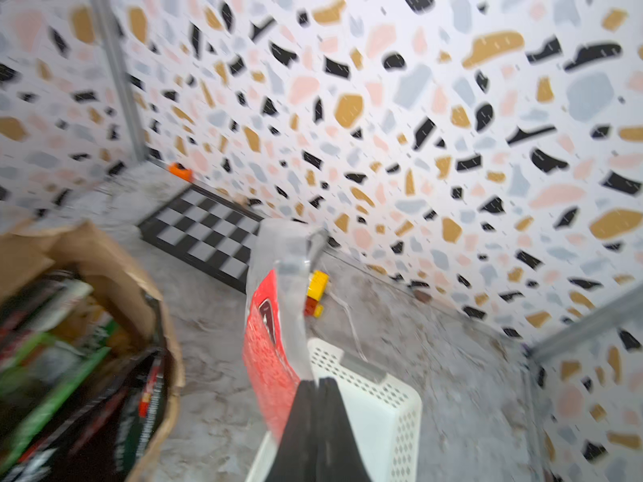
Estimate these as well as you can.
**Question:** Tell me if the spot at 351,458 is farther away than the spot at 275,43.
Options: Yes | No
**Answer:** No

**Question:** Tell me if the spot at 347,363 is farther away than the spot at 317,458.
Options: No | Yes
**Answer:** Yes

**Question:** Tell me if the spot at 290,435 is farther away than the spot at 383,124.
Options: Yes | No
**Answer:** No

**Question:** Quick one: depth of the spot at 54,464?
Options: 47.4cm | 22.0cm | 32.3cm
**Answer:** 22.0cm

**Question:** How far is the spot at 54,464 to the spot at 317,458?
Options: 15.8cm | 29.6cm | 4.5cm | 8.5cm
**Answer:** 29.6cm

